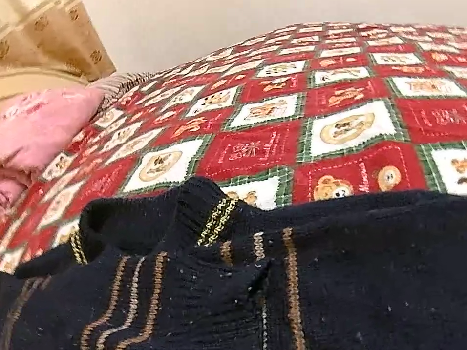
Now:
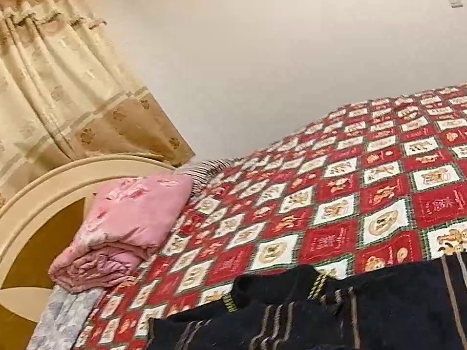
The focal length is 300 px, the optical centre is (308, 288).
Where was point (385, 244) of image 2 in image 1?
[352, 158]
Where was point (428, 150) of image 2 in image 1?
[408, 63]
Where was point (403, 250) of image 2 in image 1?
[392, 170]
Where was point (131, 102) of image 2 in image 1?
[57, 11]
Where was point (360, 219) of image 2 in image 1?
[306, 122]
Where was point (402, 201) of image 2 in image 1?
[379, 103]
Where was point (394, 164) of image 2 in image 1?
[361, 69]
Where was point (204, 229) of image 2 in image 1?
[94, 144]
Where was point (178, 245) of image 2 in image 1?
[61, 166]
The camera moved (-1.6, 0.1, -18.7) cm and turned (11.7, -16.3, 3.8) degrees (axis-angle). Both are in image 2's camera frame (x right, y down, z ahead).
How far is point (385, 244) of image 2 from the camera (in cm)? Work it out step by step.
In image 1: (352, 158)
Lens distortion: too large to triangulate
Depth by eye ≈ 39.3 cm
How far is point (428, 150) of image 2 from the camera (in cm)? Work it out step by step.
In image 1: (408, 63)
Lens distortion: too large to triangulate
Depth by eye ≈ 54.2 cm
